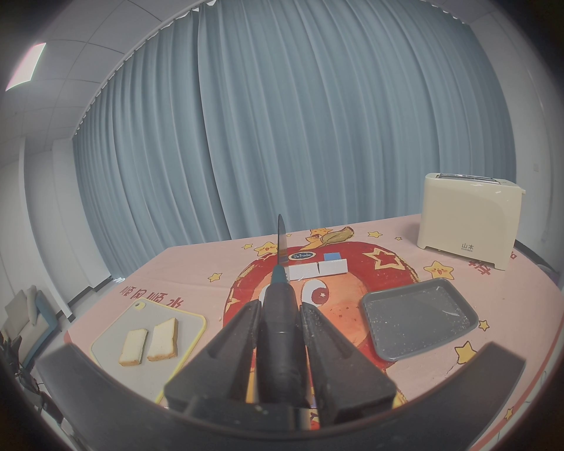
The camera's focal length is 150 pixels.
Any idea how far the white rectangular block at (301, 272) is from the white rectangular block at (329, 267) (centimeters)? 5.4 cm
